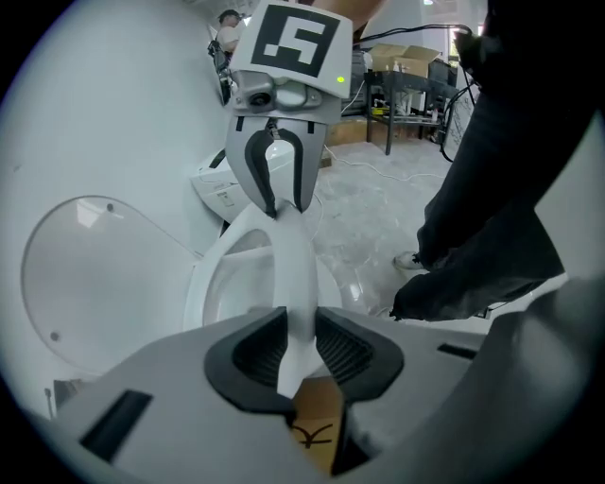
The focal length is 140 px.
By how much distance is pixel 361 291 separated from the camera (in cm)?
68.5

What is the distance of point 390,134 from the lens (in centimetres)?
110.5

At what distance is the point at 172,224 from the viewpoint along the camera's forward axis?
550 millimetres

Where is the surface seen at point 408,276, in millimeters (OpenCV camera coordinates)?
(580, 176, 658)

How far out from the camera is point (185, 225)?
2.091 ft

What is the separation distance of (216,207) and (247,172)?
31.35 inches

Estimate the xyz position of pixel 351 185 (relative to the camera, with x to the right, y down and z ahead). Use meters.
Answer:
(0.417, -0.492, 1.118)

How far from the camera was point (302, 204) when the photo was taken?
0.534ft

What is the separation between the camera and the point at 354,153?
1418mm

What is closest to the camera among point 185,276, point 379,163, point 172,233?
point 185,276

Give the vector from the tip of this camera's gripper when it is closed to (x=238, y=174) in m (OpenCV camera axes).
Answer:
(-0.078, -0.131, 0.032)

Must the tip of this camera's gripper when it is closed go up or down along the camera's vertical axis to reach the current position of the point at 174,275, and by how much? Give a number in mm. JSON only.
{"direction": "down", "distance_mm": 33}

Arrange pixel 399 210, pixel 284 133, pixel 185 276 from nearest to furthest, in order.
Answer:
pixel 284 133, pixel 185 276, pixel 399 210

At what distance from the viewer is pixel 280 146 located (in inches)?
29.26

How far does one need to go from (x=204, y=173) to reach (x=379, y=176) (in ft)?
4.43

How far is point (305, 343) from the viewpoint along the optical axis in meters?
0.11

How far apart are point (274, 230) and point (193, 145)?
1100mm

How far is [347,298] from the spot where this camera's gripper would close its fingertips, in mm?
650

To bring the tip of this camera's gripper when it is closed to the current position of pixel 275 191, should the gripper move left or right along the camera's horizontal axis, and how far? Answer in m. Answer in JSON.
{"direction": "left", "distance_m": 0.156}

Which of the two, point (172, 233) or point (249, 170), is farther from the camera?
point (172, 233)

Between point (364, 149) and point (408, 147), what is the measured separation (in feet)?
2.15

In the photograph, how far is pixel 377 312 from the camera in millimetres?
600

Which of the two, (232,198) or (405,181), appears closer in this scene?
(232,198)

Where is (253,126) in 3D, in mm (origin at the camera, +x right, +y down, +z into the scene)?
(-47, -116, 113)

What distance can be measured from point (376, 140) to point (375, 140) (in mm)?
16

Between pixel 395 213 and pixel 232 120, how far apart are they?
3.562 feet

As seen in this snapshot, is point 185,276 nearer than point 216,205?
Yes
